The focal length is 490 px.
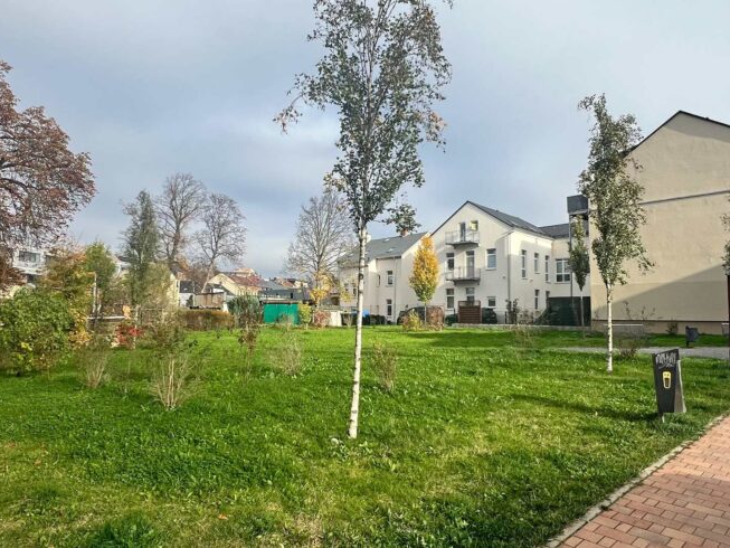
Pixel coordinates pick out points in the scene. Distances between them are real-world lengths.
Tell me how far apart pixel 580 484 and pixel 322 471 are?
7.91 feet

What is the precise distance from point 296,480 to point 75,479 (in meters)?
2.08

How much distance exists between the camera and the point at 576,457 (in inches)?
208

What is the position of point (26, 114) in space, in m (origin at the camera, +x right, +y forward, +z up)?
(-10.00, 14.12, 4.70)

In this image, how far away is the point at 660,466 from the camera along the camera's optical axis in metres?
5.05

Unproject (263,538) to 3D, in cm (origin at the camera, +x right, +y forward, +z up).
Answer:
(-72, 342, -187)

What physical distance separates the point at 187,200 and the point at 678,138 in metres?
37.2

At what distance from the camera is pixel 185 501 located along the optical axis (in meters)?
4.02

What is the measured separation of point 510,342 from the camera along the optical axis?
63.2 feet

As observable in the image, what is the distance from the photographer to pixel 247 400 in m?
7.46

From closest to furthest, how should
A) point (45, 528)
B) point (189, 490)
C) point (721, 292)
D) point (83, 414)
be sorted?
point (45, 528) < point (189, 490) < point (83, 414) < point (721, 292)

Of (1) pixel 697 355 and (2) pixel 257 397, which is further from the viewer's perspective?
(1) pixel 697 355

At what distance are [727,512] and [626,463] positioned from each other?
118 centimetres

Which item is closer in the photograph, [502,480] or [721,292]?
[502,480]

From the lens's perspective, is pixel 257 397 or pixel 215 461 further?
pixel 257 397

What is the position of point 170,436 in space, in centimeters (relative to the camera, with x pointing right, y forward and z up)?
(-229, 565, -191)

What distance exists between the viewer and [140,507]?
12.7ft

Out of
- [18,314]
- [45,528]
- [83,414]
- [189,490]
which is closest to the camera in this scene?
[45,528]

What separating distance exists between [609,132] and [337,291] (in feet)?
119

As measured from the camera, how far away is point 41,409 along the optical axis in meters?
7.24

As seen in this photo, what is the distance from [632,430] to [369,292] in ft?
150

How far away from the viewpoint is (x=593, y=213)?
12472mm

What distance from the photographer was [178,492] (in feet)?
13.7
